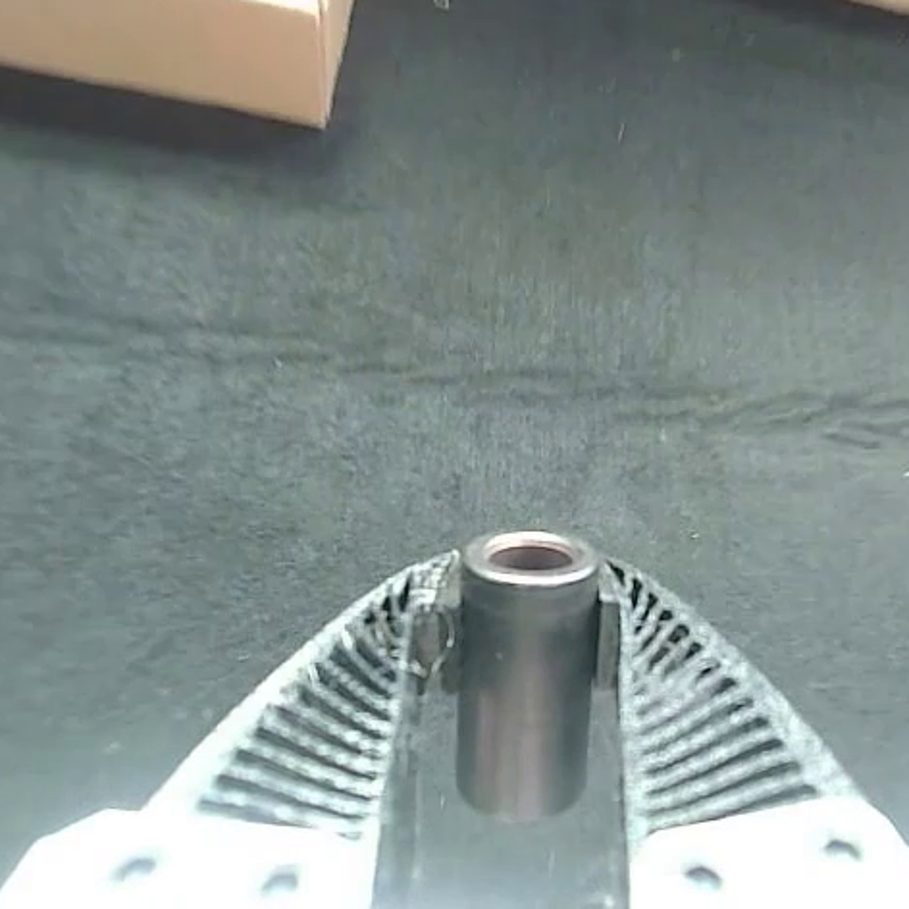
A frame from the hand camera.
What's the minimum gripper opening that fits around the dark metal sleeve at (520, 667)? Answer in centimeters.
Roughly 1.9 cm.
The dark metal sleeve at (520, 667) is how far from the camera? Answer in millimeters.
Roughly 115 mm.
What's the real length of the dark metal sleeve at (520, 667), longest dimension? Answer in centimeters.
Roughly 4.0 cm.
